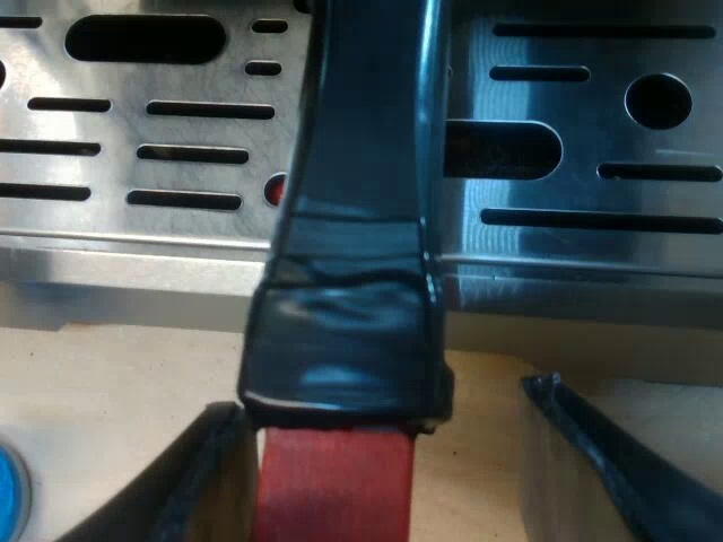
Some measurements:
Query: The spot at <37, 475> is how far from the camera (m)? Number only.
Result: 0.254
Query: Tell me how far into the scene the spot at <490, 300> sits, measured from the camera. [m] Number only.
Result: 0.200
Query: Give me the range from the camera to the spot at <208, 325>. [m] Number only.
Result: 0.236
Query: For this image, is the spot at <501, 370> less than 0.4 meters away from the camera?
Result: yes
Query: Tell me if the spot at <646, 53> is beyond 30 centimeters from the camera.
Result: no
